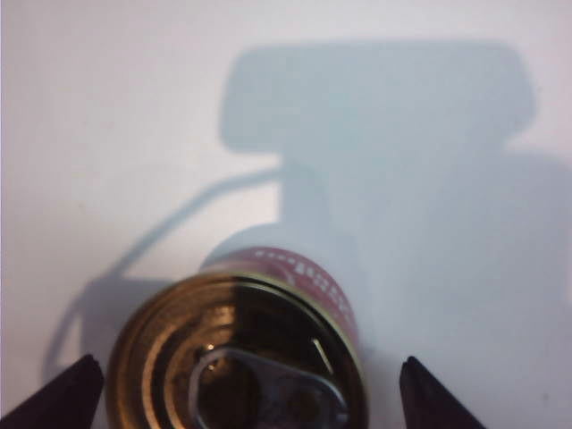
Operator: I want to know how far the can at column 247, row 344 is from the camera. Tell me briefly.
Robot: I'd estimate 8.3 cm.
